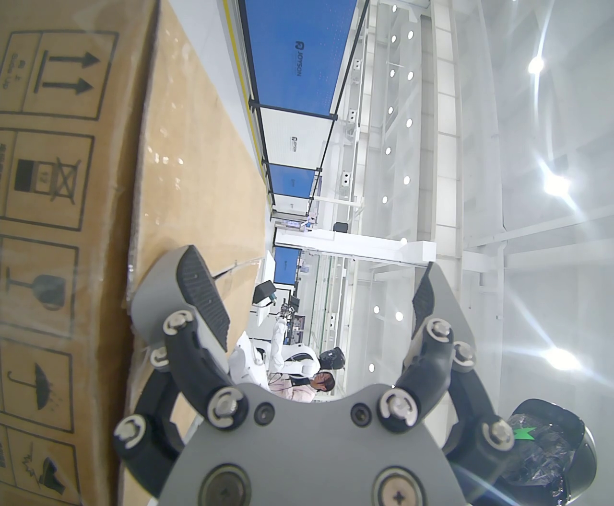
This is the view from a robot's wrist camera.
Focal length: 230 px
> Has point (285,123) got more than 1 m of space between it and the camera?
yes
> Depth reading at point (518,146)? Roughly is fine.
about 3.7 m
> How much distance separates the camera from point (483,93)? Roughly is fine.
about 4.3 m
> Estimate the real-world distance between point (324,111) and point (285,123). Roughly is fine.
about 0.6 m
> Point (534,108) is how far from the camera? Roughly is fine.
about 3.4 m
> How much distance separates the camera from point (541,432)? Roughly is fine.
about 0.4 m
> I'm wondering how far point (541,432) is from point (534,108). Roughly is fine.
about 5.1 m
> How distant is point (483,93) from point (518,146)? Roughly is fine.
about 1.5 m
